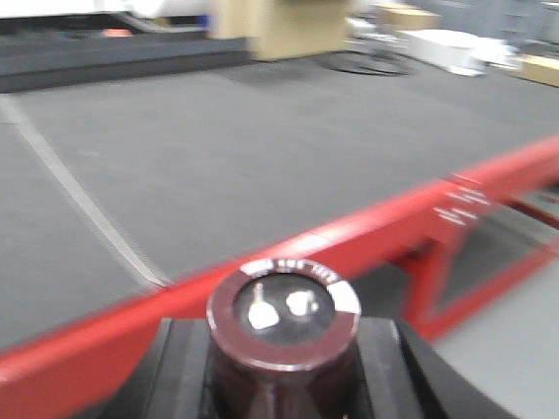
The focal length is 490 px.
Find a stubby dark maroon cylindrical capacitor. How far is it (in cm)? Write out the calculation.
Location: (282, 315)
Edges: (212, 366), (354, 366)
Apparent size = 354 - 212 = 142 px
Physical size ≈ 2.7 cm
Distance = focal length × physical size / apparent size = 490 × 2.7 / 142 = 9.3 cm
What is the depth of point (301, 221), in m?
0.762
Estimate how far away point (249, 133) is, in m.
1.011
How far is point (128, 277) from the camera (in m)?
0.592
